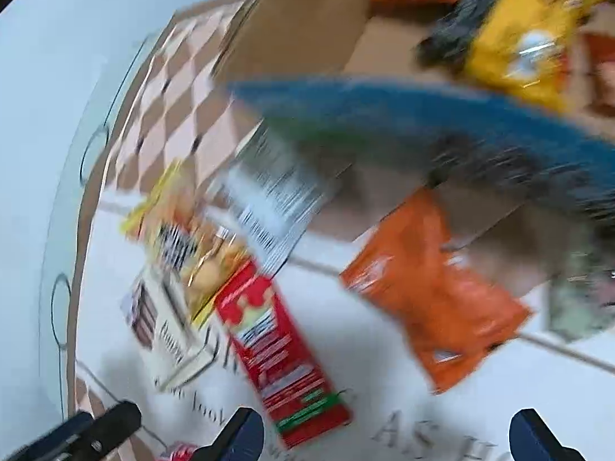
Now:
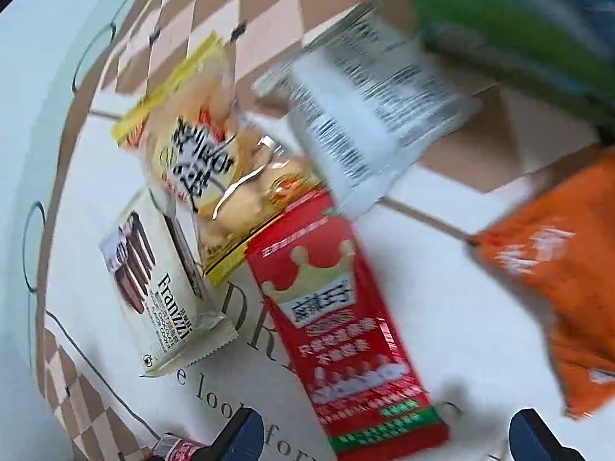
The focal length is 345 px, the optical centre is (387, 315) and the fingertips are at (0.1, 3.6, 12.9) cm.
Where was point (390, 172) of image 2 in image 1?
[289, 240]
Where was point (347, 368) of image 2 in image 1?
[278, 371]
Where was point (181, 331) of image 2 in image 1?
[176, 359]
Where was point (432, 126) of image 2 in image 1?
[309, 205]
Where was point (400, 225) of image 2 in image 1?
[300, 274]
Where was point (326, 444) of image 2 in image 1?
[273, 428]
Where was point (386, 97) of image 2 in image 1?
[279, 191]
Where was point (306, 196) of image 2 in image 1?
[244, 264]
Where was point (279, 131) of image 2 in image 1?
[226, 219]
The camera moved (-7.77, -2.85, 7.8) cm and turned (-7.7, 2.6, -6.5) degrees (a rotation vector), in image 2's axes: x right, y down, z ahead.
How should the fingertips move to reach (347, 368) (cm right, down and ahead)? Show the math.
Same point in image 1: (278, 371)
Lens distortion: too large to triangulate
Estimated depth ≈ 17.5 cm
Right of the camera = (x − centre x) × depth / focal length = (347 − 387) × 17.5 / 345 = -2.0 cm
Down from the camera = (y − centre y) × depth / focal length = (368 − 315) × 17.5 / 345 = 2.7 cm
From the fingertips = (right, down, depth) − fingertips = (-2.0, 2.7, 17.5) − (0.1, 3.6, 12.9) = (-2.1, -0.9, 4.6) cm
If I closed now, would that point be between the fingertips? no
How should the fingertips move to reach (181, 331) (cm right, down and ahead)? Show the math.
Same point in image 1: (176, 359)
Lens distortion: noticeable, but triangulation still works here
With the camera's turn undone = (176, 359) rotated by (7.7, -2.6, 6.5) degrees = (154, 287)
Parallax in y = 287 − 331 = -44 px
Pixels from centre = 287 − 315 = -28 px
Depth = (focal length × move down − pixels from centre × move ahead) / parallax = (345 × (-2.85) − (-28) × 7.8) / (-44) = (-983.25 − (-218.4)) / (-44) = -764.85 / (-44) = 17.4 cm
Right of the camera ≈ -12.0 cm
Down from the camera ≈ 0.9 cm
From the fingertips = (right, down, depth) − fingertips = (-12.0, 0.9, 17.4) − (0.1, 3.6, 12.9) = (-12.1, -2.7, 4.5) cm
If I closed now, would that point be between the fingertips? no
